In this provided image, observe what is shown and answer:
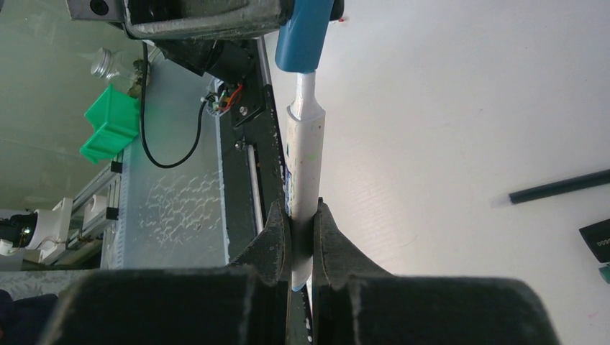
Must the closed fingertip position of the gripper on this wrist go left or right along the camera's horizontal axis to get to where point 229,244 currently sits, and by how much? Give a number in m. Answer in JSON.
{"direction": "left", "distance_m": 0.109}

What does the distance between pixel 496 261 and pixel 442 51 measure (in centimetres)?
20.6

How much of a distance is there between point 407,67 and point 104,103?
74.5cm

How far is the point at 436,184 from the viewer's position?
28.5 centimetres

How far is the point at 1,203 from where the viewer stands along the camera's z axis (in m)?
2.064

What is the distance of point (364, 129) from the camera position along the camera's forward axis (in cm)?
34.9

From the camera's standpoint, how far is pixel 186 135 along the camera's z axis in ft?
1.969

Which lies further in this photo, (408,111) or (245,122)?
(245,122)

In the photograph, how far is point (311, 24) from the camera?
76mm

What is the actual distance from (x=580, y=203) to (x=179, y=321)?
280 mm

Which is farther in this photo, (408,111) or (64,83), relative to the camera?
(64,83)

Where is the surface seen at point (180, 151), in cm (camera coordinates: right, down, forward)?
(-24.8, -4.2, 60.2)

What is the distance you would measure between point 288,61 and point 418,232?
0.244 m

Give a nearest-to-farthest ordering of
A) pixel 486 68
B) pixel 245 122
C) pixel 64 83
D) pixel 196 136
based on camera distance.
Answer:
pixel 486 68 → pixel 245 122 → pixel 196 136 → pixel 64 83

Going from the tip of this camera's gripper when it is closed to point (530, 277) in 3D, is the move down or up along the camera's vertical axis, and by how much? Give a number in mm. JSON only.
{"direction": "down", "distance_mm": 61}

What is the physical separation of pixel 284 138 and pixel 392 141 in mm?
160

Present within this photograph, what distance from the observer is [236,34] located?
102 mm

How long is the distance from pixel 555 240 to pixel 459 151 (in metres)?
0.099

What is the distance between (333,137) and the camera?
1.229 feet

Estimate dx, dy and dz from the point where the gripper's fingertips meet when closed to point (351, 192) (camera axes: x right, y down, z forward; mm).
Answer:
(50, 5, 192)

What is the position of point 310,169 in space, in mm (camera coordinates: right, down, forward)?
(1, -1, 107)

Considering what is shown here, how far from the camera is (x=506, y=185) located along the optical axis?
25.0 cm

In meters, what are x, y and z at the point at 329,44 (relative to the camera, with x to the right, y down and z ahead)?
(0.030, -0.173, 0.417)

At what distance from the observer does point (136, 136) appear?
29.76 inches

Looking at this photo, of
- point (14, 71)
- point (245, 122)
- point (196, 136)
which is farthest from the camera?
point (14, 71)

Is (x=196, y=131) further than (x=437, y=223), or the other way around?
(x=196, y=131)

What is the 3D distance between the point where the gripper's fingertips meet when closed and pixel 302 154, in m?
0.052
